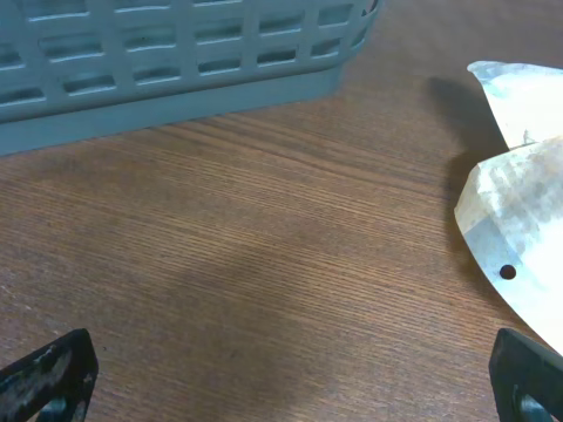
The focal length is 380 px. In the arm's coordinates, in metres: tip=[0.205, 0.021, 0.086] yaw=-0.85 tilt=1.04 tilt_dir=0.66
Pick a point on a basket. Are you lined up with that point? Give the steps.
Basket: at (54, 72)
Going straight down, the gripper lands at: (273, 406)
Gap right in the picture ≈ -0.127 m
Gap up in the picture ≈ 0.148 m
Picture right, in the arm's axes = (cos(yaw), sin(yaw)) = (cos(-0.85), sin(-0.85)) = (0.660, -0.751)
Picture up, in the arm's axes = (-sin(yaw), cos(yaw)) = (0.751, 0.660)
Move = gap right · picture right + gap up · picture up = -0.127 · (0.660, -0.751) + 0.148 · (0.751, 0.660) = (0.027, 0.193) m
Target = tip + move = (0.205, 0.021) + (0.027, 0.193) = (0.232, 0.214) m
Length of the move = √(0.027² + 0.193²) = 0.195 m
Lined up (within 0.02 m)? 0.195 ≥ 0.02, so no
